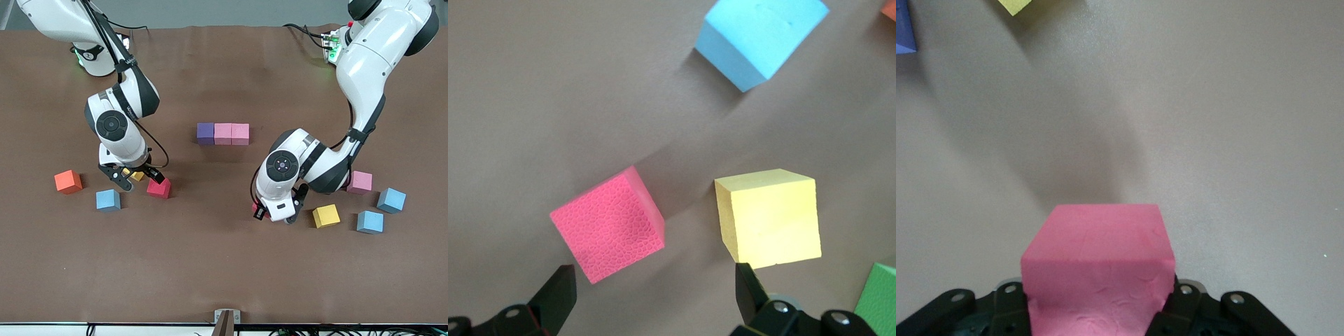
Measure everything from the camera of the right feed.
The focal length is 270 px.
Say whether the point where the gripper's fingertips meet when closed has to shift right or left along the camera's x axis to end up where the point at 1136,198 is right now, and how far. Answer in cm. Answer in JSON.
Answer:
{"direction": "right", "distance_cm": 2.2}

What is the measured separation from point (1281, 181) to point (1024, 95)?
0.23 metres

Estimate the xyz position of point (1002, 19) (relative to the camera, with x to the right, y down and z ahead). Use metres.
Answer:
(-0.093, -0.117, 0.208)

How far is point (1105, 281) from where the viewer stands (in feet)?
0.34

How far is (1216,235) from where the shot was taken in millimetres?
236

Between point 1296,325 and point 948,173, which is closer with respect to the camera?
point 948,173

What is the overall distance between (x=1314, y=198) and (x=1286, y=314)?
110 millimetres

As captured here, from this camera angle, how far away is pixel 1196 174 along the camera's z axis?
0.747ft

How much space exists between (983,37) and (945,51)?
0.106 ft

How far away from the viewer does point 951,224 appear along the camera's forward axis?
0.765 feet

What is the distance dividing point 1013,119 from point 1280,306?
0.29m

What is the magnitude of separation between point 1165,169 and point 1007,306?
15.9cm

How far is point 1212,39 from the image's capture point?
212mm

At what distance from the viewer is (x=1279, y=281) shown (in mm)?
243

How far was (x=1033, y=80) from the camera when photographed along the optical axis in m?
0.22

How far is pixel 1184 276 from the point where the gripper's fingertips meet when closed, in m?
0.11

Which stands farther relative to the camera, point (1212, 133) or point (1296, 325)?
point (1296, 325)

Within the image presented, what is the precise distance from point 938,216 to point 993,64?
138 mm

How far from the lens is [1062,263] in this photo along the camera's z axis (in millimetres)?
104

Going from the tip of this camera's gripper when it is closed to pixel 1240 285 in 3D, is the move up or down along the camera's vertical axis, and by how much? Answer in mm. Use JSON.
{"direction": "down", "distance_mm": 41}

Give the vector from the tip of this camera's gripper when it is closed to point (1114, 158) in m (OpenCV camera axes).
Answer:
(0.004, -0.073, 0.061)

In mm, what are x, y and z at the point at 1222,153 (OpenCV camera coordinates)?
(83, -14, 225)

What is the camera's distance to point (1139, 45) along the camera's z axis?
8.34 inches

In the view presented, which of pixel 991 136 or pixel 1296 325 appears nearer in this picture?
pixel 991 136

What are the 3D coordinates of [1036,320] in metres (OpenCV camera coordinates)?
(-0.035, 0.061, 0.110)
